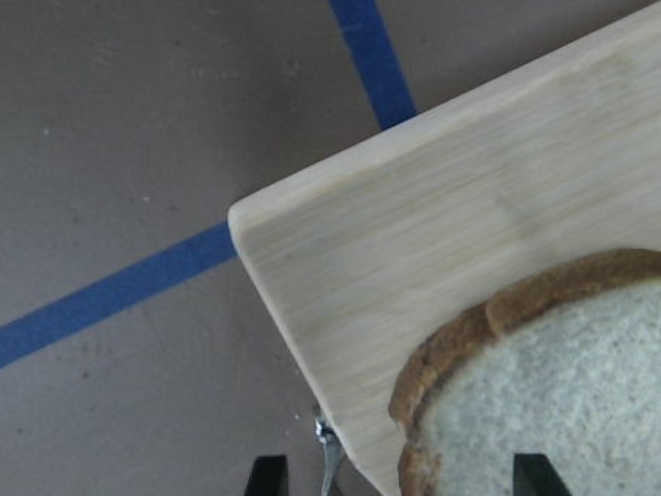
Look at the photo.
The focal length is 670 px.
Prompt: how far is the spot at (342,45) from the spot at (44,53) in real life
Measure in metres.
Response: 0.066 m

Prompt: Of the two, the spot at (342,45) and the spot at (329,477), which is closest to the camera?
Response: The spot at (342,45)

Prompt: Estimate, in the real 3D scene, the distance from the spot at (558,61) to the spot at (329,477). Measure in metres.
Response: 0.133 m

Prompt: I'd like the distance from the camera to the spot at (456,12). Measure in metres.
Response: 0.158 m

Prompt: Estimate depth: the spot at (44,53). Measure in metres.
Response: 0.148 m

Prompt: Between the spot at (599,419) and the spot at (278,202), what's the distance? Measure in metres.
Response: 0.103 m

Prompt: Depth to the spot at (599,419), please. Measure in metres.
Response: 0.178 m

